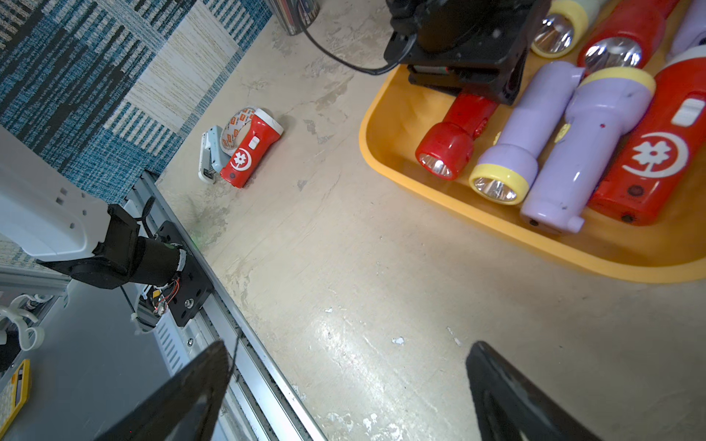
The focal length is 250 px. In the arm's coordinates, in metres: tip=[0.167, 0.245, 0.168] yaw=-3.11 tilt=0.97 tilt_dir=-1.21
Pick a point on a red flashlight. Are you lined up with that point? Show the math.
Red flashlight: pixel (454, 141)
Spot straight below the gripper: (423, 349)
Offset right in the picture ≈ 0.056 m
Offset up in the picture ≈ 0.166 m
Picture right, in the arm's axes = (cos(yaw), sin(yaw)) = (cos(-3.11), sin(-3.11)) = (-1.000, -0.032)
Picture up, in the arm's axes = (-sin(yaw), cos(yaw)) = (0.032, -1.000)
Move = offset right · picture right + offset up · picture up = 0.056 · (-1.000, -0.032) + 0.166 · (0.032, -1.000) = (-0.051, -0.168) m
New position = tip + move = (0.167, 0.245) + (-0.051, -0.168) = (0.116, 0.077) m
Distance to move = √((-0.051)² + (-0.168)²) = 0.176 m
Lined up (within 0.02 m)? 0.176 ≥ 0.02, so no
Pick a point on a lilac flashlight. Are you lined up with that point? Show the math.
Lilac flashlight: pixel (512, 153)
Spot straight below the gripper: (423, 349)
Offset right in the picture ≈ 0.099 m
Offset up in the picture ≈ 0.144 m
Picture right, in the arm's axes = (cos(yaw), sin(yaw)) = (cos(-3.11), sin(-3.11)) = (-1.000, -0.032)
Picture up, in the arm's axes = (-sin(yaw), cos(yaw)) = (0.032, -1.000)
Move = offset right · picture right + offset up · picture up = 0.099 · (-1.000, -0.032) + 0.144 · (0.032, -1.000) = (-0.094, -0.147) m
New position = tip + move = (0.167, 0.245) + (-0.094, -0.147) = (0.073, 0.098) m
Distance to move = √((-0.094)² + (-0.147)²) = 0.174 m
Lined up (within 0.02 m)? 0.174 ≥ 0.02, so no
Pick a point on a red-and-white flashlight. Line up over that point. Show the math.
Red-and-white flashlight: pixel (250, 151)
Spot straight below the gripper: (423, 349)
Offset right in the picture ≈ -0.228 m
Offset up in the picture ≈ 0.256 m
Picture right, in the arm's axes = (cos(yaw), sin(yaw)) = (cos(-3.11), sin(-3.11)) = (-1.000, -0.032)
Picture up, in the arm's axes = (-sin(yaw), cos(yaw)) = (0.032, -1.000)
Move = offset right · picture right + offset up · picture up = -0.228 · (-1.000, -0.032) + 0.256 · (0.032, -1.000) = (0.236, -0.249) m
New position = tip + move = (0.167, 0.245) + (0.236, -0.249) = (0.403, -0.004) m
Distance to move = √(0.236² + (-0.249)²) = 0.343 m
Lined up already (within 0.02 m)? 0.343 ≥ 0.02, so no
